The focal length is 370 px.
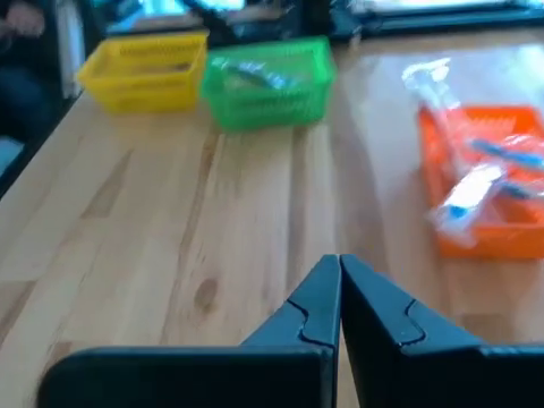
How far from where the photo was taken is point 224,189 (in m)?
0.390

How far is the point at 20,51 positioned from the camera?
669 millimetres

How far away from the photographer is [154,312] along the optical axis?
30.5cm

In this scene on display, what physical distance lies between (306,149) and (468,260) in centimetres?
20.9

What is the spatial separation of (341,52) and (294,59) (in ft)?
0.392

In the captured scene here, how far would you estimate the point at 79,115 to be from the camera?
533 mm

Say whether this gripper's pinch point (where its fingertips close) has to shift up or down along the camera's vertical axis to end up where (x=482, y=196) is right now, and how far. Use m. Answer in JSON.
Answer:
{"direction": "up", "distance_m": 0.024}

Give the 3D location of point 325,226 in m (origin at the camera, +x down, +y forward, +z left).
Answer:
(0.020, 0.339, -0.051)

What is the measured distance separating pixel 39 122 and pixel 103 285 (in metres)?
1.094

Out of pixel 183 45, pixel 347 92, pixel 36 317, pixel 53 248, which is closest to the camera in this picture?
pixel 36 317

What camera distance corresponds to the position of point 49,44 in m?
0.668

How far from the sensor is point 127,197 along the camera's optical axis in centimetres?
40.3

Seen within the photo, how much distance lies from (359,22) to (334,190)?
0.374 meters

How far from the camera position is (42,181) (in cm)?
44.1

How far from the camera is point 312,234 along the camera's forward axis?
33.5 cm

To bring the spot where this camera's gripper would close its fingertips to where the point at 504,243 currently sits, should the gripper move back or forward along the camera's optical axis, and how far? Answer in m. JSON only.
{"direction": "forward", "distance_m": 0.154}

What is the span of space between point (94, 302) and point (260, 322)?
5.65 inches

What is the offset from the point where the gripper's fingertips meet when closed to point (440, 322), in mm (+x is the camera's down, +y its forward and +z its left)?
(2, -45, -8)

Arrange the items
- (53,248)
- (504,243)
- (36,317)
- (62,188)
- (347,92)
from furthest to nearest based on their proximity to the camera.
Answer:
(347,92), (62,188), (53,248), (36,317), (504,243)

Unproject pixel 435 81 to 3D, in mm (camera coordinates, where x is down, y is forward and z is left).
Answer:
(-117, 335, -156)

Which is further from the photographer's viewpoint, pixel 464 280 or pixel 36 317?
pixel 36 317

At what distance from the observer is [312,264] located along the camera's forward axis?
312 millimetres

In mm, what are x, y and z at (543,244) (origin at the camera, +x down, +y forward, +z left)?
(30, 256, -205)

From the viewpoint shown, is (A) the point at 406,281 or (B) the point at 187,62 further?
(B) the point at 187,62

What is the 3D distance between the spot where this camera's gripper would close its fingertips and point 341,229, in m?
0.230

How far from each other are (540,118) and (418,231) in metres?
0.155

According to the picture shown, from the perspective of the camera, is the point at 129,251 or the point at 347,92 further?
the point at 347,92
